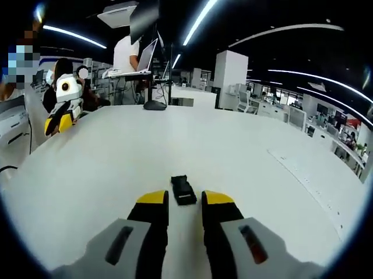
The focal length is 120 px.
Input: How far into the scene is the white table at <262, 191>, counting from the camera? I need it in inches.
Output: 5.4in
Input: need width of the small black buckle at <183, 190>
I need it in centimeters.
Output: 2.0cm
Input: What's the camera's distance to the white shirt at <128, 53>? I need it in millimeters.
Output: 865mm
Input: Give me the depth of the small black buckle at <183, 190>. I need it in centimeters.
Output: 12.4cm
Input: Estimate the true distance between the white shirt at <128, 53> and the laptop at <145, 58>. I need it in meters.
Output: 0.342m
